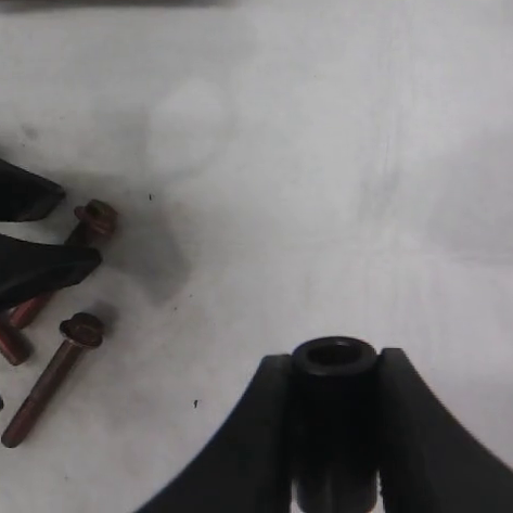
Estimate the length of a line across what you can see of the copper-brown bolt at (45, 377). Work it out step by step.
True size ≈ 6.6 cm
Opposite edges: (7, 426), (94, 316)
Apparent size = √((94 - 7)² + (426 - 316)²) = 140 px
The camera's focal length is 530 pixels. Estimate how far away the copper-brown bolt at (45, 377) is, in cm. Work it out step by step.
Depth = focal length · true size / apparent size = 530 · 6.6 / 140 = 25.0 cm
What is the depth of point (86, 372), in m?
0.25
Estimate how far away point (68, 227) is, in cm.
25.9
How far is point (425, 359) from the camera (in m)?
0.24
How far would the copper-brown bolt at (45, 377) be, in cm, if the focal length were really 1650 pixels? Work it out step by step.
Depth = focal length · true size / apparent size = 1650 · 6.6 / 140 = 77.8 cm
